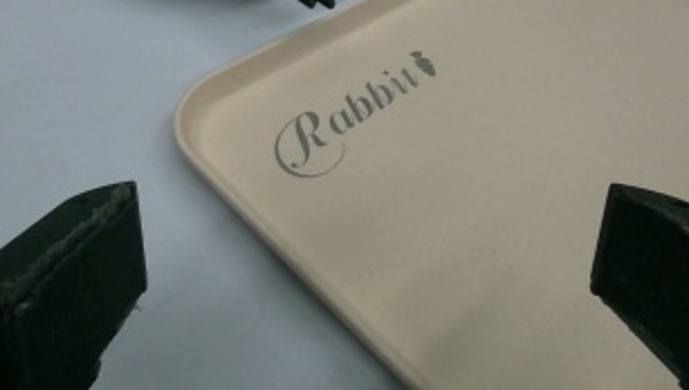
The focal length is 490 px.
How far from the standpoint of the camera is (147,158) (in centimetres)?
20.2

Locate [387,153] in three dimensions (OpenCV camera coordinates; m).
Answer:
(0.018, -0.018, 0.211)

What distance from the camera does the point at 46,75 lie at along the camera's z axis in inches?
8.97

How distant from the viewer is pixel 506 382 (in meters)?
0.157

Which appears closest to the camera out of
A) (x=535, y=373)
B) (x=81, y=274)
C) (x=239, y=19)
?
(x=81, y=274)

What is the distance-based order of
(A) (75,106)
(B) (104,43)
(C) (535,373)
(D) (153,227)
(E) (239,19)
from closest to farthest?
(C) (535,373), (D) (153,227), (A) (75,106), (B) (104,43), (E) (239,19)

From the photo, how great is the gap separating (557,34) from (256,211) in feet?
0.656

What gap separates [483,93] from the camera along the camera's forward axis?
0.238 m

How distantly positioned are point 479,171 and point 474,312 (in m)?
0.064

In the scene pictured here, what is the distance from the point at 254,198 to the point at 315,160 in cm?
3.1

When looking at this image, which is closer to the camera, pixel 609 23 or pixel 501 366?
pixel 501 366

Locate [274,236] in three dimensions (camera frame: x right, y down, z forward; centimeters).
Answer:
(-2.5, 1.5, 17.4)

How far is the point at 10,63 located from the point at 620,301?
27.1cm

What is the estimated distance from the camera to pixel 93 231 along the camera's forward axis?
0.071m

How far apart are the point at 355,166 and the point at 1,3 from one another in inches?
8.88

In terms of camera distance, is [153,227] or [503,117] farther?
[503,117]

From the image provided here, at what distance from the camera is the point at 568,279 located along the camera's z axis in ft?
0.591

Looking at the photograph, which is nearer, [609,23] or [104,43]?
[104,43]

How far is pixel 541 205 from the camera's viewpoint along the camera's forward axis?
0.199m

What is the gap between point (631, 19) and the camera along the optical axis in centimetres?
28.7

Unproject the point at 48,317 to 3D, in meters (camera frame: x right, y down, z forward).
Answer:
(-0.038, 0.016, 0.061)

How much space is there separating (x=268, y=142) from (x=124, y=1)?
0.140 m

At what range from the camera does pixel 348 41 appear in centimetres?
25.6
